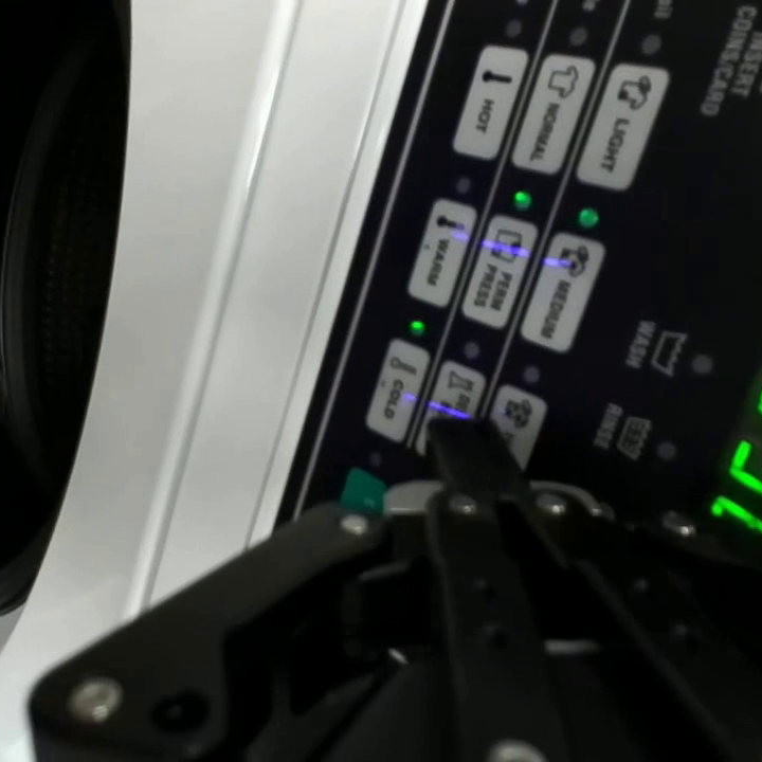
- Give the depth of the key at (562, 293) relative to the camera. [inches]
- 6.4 inches
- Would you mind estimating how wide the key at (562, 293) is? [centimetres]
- 1.1 centimetres
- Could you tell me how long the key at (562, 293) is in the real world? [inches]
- 0.9 inches
